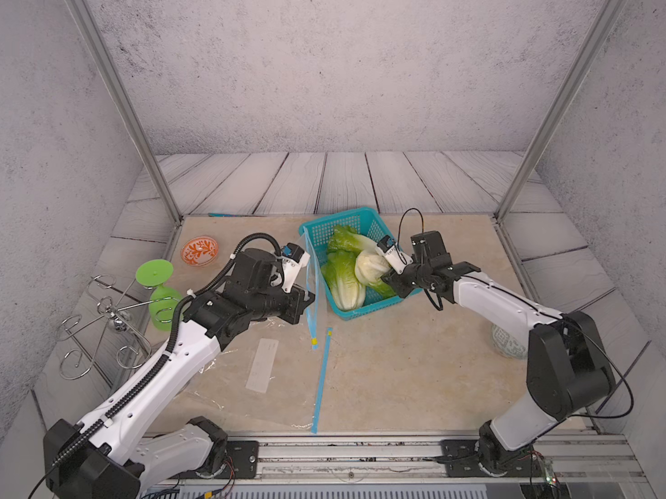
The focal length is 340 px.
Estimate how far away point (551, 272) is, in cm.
102.2
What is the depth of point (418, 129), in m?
1.03
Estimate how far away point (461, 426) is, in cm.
79.7
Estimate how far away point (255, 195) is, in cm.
121.7
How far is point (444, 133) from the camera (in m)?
1.03
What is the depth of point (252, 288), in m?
0.58
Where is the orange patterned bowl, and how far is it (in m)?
(198, 251), 1.100 m
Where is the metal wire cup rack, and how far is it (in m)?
(114, 310), 0.647 m
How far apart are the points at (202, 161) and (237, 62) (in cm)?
34.4
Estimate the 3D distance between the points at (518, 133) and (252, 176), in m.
0.84
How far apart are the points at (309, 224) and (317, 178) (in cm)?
18.0
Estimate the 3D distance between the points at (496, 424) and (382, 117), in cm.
80.2
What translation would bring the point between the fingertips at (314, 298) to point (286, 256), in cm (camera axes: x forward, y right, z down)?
-8.3, -5.2, -9.5
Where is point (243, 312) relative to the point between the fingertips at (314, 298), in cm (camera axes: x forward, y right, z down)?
-19.8, -11.0, -1.1
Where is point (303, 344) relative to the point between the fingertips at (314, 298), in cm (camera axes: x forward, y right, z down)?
18.0, -3.4, 15.3
